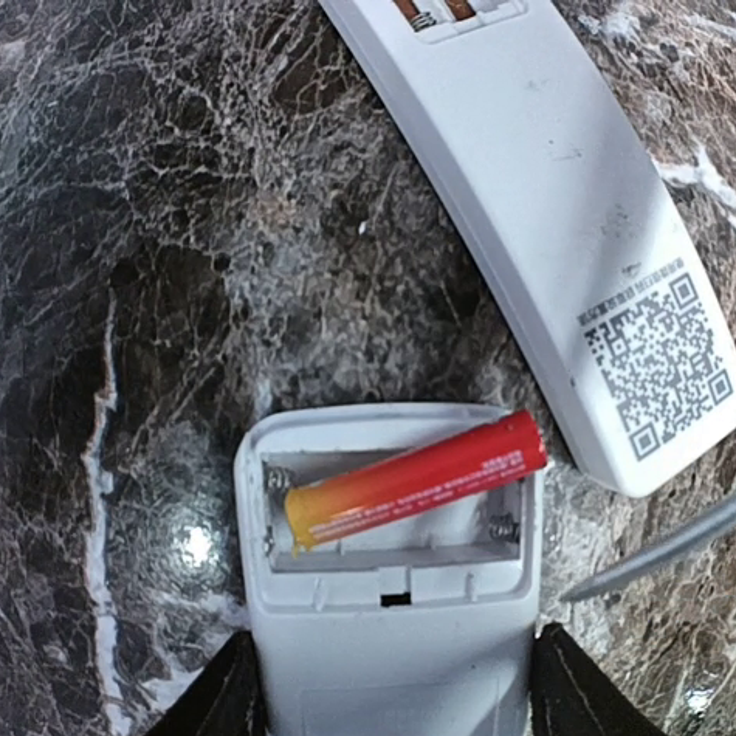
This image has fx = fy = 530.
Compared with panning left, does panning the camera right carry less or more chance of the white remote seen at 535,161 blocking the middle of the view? more
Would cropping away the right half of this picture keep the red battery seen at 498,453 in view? no
